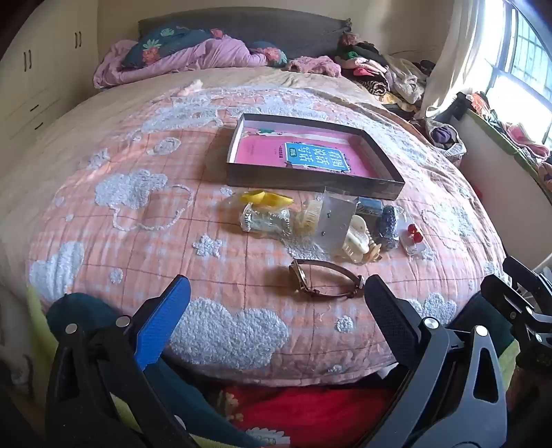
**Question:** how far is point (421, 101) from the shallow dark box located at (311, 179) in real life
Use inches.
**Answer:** Around 71.9 inches.

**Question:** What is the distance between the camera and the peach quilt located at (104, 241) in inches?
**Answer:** It's about 8.9 inches away.

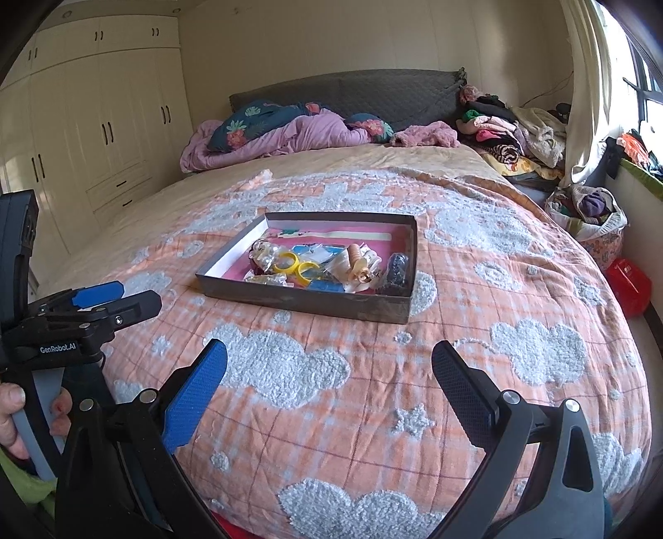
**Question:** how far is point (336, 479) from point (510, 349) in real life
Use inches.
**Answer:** Around 8.6 inches.

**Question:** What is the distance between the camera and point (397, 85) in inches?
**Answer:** It's about 62.8 inches away.

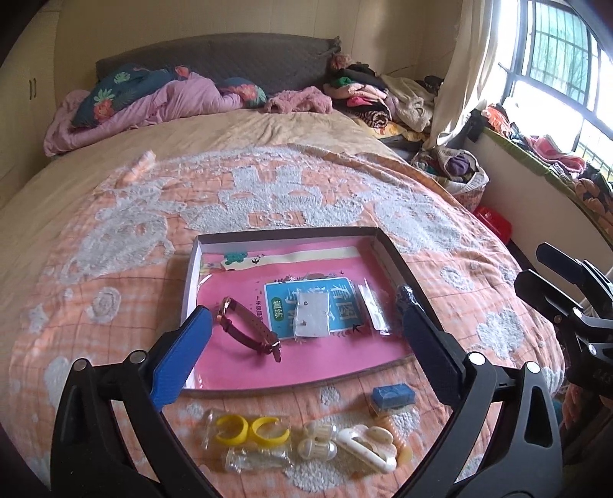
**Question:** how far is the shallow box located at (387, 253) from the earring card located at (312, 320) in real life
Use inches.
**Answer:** Around 7.0 inches.

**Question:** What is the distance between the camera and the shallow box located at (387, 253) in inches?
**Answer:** It's about 14.7 inches away.

